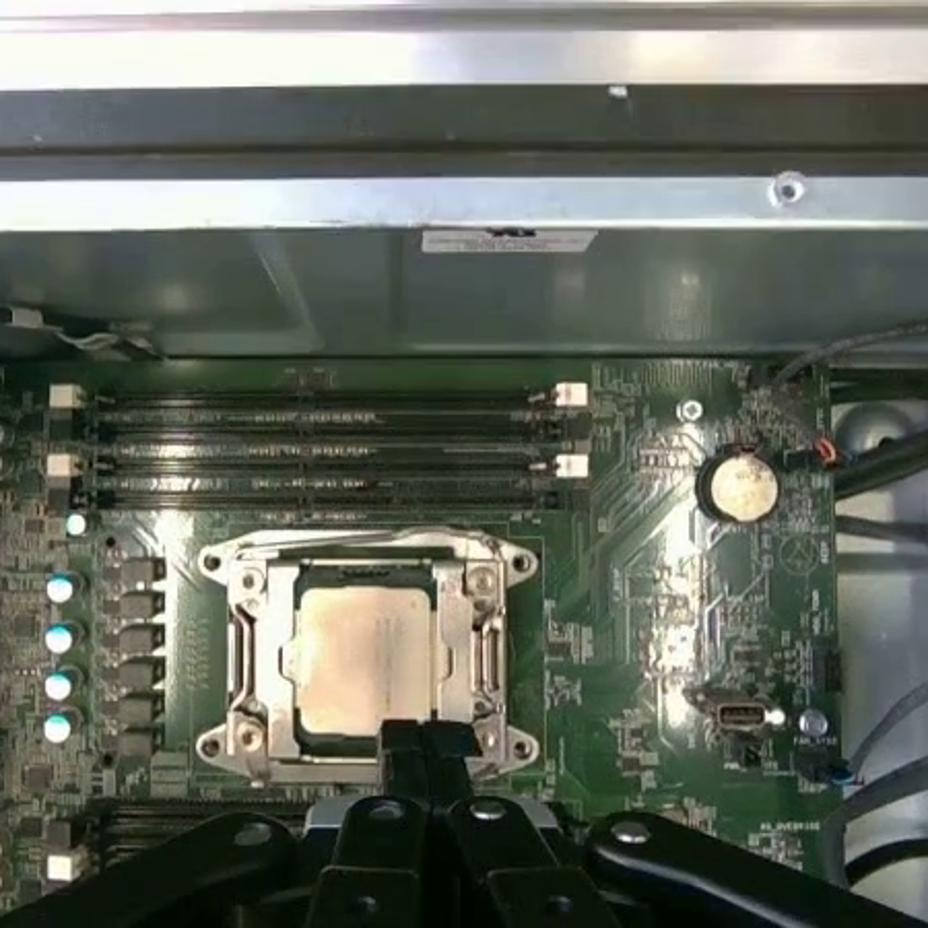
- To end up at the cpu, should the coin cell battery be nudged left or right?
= left
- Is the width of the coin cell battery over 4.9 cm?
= no
